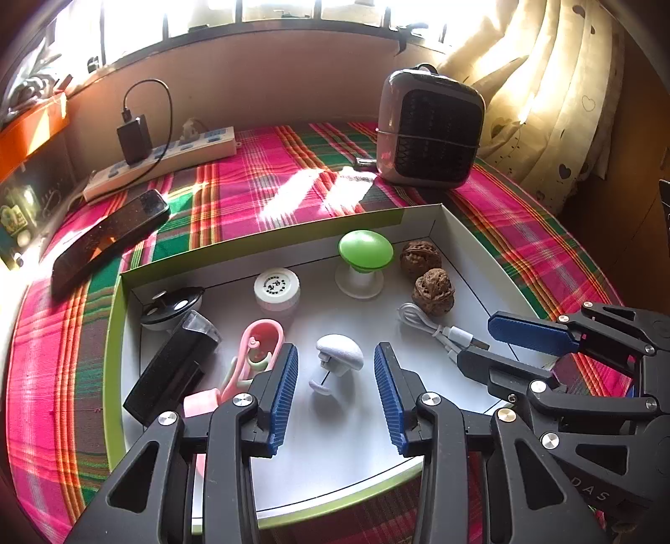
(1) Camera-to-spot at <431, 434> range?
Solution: 2.5 in.
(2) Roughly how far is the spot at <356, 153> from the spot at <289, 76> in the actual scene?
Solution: 9.1 in.
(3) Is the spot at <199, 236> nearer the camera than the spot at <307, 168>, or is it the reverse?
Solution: The spot at <199, 236>.
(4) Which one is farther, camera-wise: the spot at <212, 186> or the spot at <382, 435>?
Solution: The spot at <212, 186>.
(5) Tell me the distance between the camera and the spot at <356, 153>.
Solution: 12.9 in.
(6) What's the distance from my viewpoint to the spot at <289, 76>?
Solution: 13.9 in.
